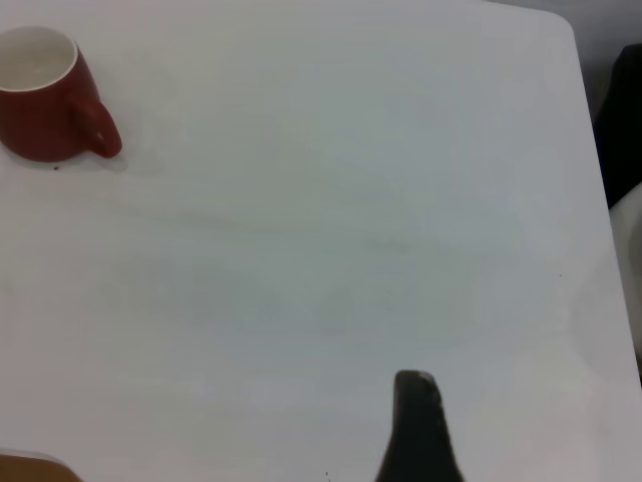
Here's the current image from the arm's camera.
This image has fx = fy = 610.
[request] What's the length of the vector from pixel (540, 326) to the red cup at (50, 95)?
A. 0.869 m
B. 0.445 m
[reply] B
[request] What's the length of the vector from pixel (521, 367) to pixel (321, 264)?
A. 0.113 m
B. 0.184 m
[reply] B
[request] What's the length of the vector from pixel (123, 310) to pixel (156, 243)?
A. 0.098 m
B. 0.067 m
C. 0.144 m
[reply] B
